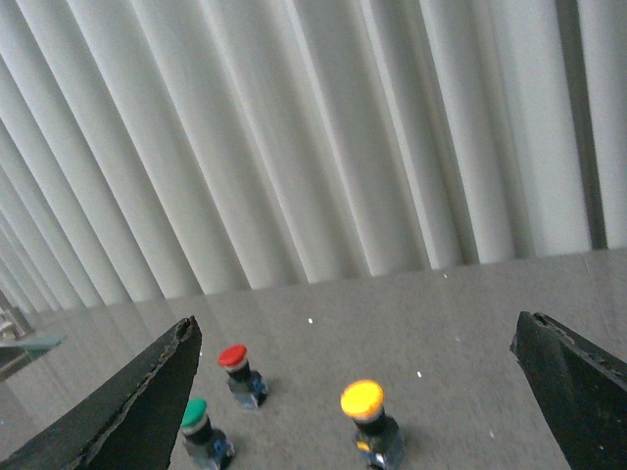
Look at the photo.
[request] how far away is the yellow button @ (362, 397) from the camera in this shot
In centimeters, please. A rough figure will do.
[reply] about 33 centimeters
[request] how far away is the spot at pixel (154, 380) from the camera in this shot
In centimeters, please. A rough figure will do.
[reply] about 8 centimeters
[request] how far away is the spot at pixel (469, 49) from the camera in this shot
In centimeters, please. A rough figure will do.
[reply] about 54 centimeters
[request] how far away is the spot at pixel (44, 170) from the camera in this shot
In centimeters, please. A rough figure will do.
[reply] about 91 centimeters
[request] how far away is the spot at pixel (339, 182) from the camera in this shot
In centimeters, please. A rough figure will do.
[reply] about 72 centimeters
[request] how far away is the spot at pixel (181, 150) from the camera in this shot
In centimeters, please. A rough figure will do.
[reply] about 79 centimeters
